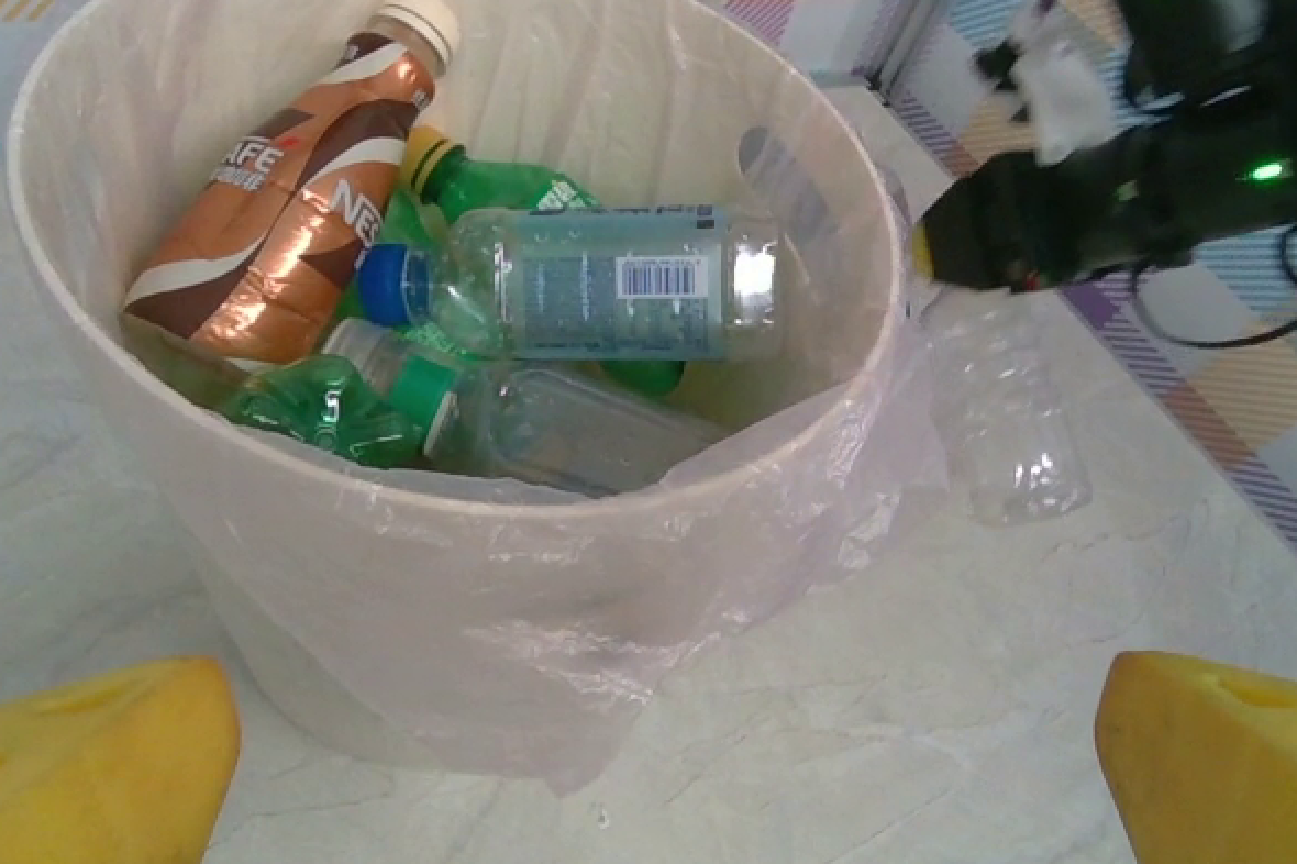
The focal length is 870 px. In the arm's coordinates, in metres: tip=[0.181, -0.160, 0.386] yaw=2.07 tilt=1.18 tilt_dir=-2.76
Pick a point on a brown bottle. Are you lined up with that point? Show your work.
Brown bottle: pixel (297, 176)
Going straight down, the gripper lands: below the picture
Gap right in the picture ≈ -0.095 m
Gap up in the picture ≈ 0.209 m
Picture right, in the arm's axes = (cos(yaw), sin(yaw)) = (cos(2.07), sin(2.07)) = (-0.479, 0.878)
Picture up, in the arm's axes = (-sin(yaw), cos(yaw)) = (-0.878, -0.479)
Move = gap right × picture right + gap up × picture up = -0.095 × (-0.479, 0.878) + 0.209 × (-0.878, -0.479) = (-0.138, -0.184) m
Goal = tip + move = (0.181, -0.160) + (-0.138, -0.184) = (0.043, -0.344) m
Length of the move = √((-0.138)² + (-0.184)²) = 0.230 m
Lined up (within 0.02 m)? 0.230 ≥ 0.02, so no
